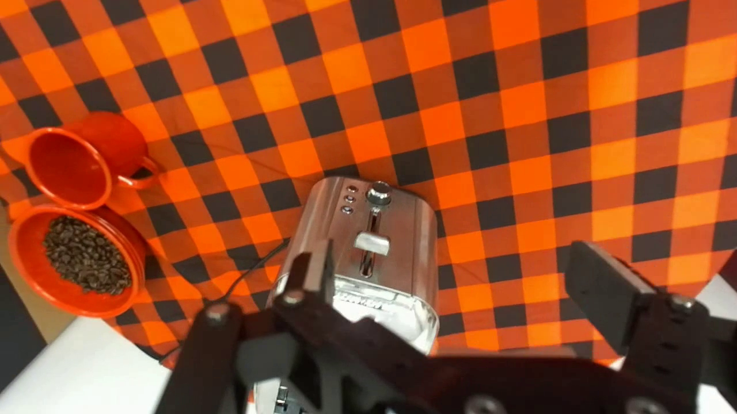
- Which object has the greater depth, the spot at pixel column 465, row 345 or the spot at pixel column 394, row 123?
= spot at pixel column 465, row 345
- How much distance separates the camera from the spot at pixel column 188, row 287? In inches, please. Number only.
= 23.5
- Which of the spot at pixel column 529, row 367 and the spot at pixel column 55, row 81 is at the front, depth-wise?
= spot at pixel column 529, row 367
